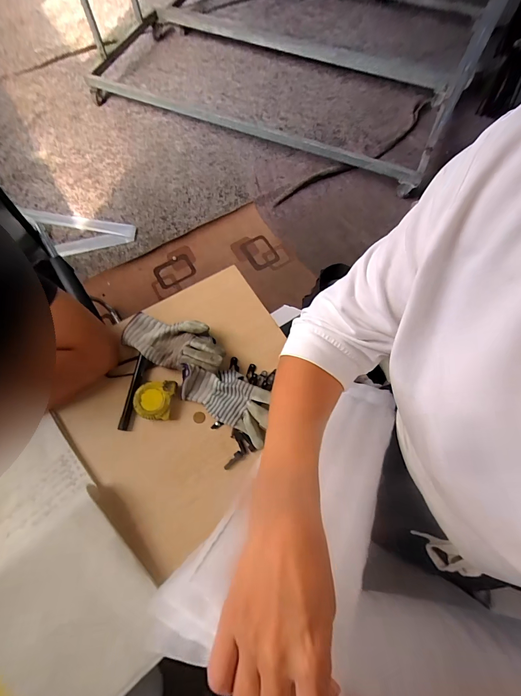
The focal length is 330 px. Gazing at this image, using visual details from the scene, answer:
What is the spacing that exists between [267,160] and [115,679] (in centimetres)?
207.8

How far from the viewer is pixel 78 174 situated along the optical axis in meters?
1.82

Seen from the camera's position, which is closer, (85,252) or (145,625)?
(145,625)

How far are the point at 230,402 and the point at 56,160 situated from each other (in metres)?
2.09

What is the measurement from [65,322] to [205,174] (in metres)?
1.59

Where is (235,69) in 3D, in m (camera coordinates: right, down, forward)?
(-0.165, -1.839, 2.162)

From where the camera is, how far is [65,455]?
0.54 m

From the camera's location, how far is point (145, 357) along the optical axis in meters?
0.59

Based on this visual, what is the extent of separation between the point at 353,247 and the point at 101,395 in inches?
57.88

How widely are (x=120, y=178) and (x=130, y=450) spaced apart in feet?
5.82

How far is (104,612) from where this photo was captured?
449mm

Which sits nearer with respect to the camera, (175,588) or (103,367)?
(175,588)

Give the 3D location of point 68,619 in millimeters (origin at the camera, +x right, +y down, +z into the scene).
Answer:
(-261, 367, 443)

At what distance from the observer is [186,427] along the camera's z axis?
22.26 inches

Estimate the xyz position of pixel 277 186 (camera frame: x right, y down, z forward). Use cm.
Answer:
(9.0, -85.6, 173.3)

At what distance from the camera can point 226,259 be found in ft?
5.35

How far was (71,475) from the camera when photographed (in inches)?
20.72

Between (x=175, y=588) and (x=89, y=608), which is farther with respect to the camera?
(x=89, y=608)

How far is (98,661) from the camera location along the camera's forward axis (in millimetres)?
440

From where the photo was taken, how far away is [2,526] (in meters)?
0.49

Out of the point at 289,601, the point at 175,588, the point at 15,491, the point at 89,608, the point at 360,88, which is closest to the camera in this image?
the point at 289,601

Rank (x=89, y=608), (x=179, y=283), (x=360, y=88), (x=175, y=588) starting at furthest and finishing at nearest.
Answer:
(x=360, y=88) > (x=179, y=283) > (x=89, y=608) > (x=175, y=588)

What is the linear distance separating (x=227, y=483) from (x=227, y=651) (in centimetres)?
33.4
